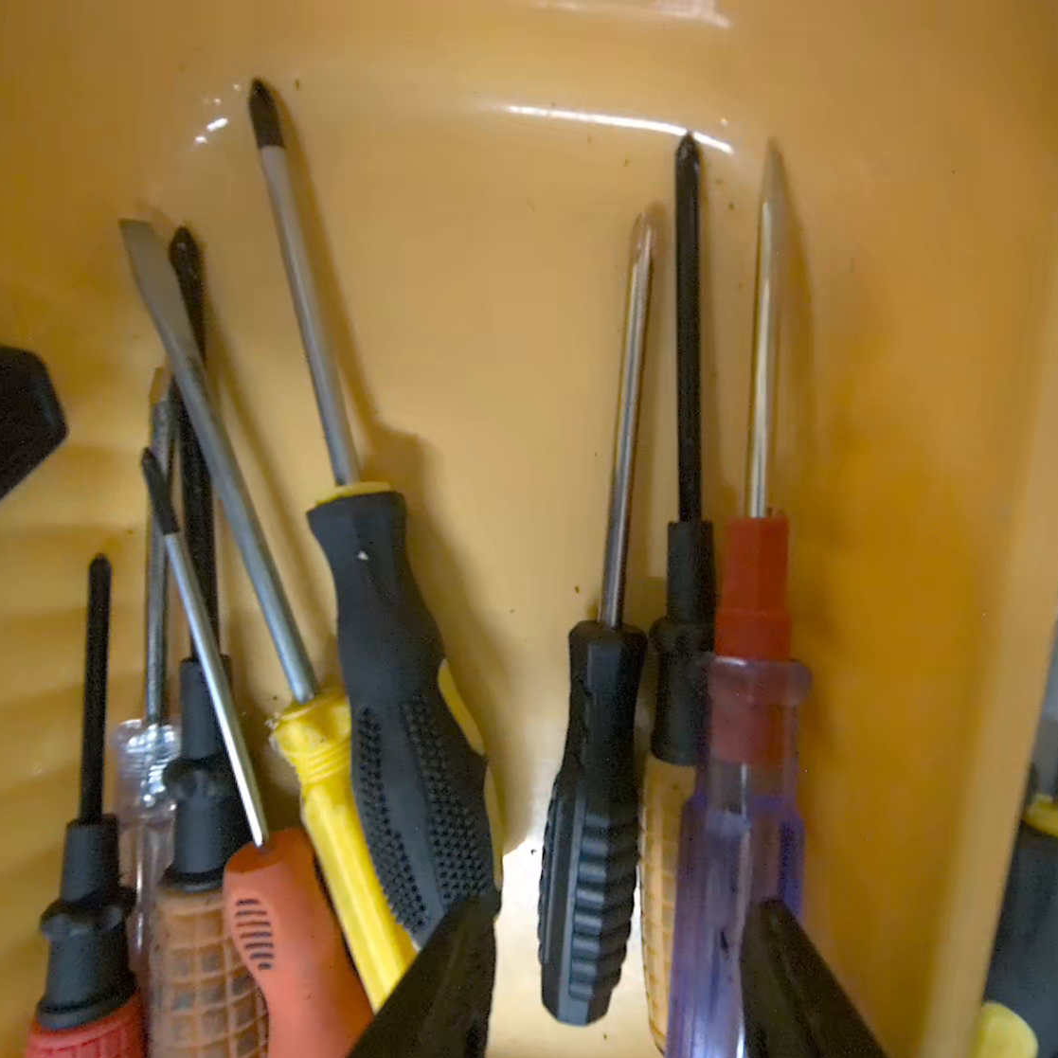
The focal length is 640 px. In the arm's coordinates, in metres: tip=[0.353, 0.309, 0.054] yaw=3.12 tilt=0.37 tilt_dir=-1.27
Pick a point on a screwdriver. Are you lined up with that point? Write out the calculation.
Screwdriver: at (590, 831)
Where the gripper would land: (613, 861)
Gap right in the image ≈ -0.004 m
Gap up in the image ≈ 0.005 m
Image right, in the arm's axes = (cos(yaw), sin(yaw)) = (cos(3.12), sin(3.12)) = (-1.000, 0.022)
Image up, in the arm's axes = (-sin(yaw), cos(yaw)) = (-0.022, -1.000)
Move = gap right × image right + gap up × image up = -0.004 × (-1.000, 0.022) + 0.005 × (-0.022, -1.000) = (0.004, -0.005) m
New position = tip + move = (0.353, 0.309) + (0.004, -0.005) = (0.357, 0.304) m
Length of the move = √(0.004² + (-0.005)²) = 0.006 m
Lined up (within 0.02 m)? 0.006 < 0.02, so yes
